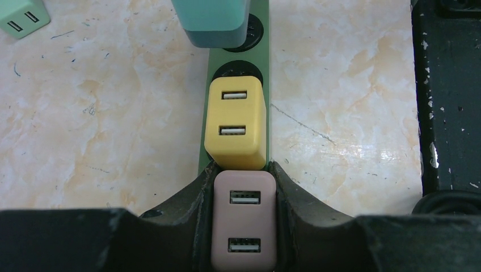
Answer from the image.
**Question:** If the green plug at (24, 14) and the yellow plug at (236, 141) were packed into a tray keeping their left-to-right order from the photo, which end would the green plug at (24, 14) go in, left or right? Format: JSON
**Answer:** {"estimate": "left"}

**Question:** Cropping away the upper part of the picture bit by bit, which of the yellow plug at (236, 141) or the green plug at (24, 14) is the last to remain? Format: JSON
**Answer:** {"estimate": "the yellow plug"}

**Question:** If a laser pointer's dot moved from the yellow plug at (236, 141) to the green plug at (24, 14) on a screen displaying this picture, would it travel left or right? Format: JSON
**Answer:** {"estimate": "left"}

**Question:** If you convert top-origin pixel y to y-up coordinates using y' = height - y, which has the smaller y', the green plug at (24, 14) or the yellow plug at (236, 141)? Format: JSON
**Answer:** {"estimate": "the yellow plug"}

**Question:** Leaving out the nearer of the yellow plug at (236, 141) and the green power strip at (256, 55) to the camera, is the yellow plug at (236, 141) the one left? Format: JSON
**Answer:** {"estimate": "no"}

